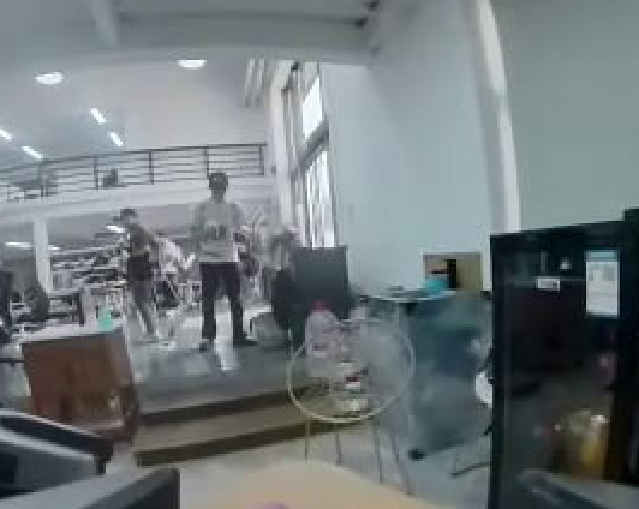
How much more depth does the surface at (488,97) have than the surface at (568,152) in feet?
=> About 1.0 ft further away.
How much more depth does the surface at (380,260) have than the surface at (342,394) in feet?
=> About 3.1 ft further away.
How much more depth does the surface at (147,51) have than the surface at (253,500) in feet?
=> About 5.2 ft further away.
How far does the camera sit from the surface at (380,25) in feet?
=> Close to 8.4 ft.
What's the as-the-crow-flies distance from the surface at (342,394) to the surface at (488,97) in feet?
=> I'd say 6.4 ft.
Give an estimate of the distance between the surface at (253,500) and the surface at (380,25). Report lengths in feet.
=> approx 10.0 ft
